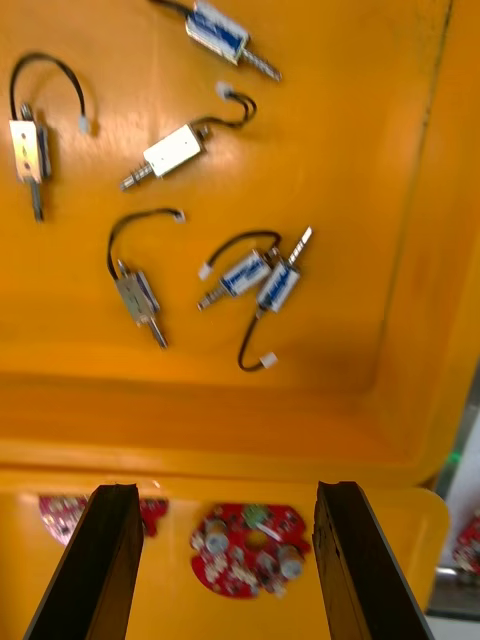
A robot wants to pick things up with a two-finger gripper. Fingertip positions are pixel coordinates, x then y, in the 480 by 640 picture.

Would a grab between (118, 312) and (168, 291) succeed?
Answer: Yes

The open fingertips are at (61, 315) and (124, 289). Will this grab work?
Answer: No

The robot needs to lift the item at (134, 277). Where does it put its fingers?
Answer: [[121, 321], [174, 301]]

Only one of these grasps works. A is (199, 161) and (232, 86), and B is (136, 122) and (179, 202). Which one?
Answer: B

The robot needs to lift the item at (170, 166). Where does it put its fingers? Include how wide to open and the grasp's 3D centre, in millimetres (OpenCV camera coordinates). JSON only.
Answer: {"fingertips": [[157, 121], [193, 182]], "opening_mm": 37, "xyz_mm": [-30, -88, 218]}

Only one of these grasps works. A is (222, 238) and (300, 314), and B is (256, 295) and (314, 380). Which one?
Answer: A

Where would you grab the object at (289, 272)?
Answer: [[227, 244], [293, 311]]

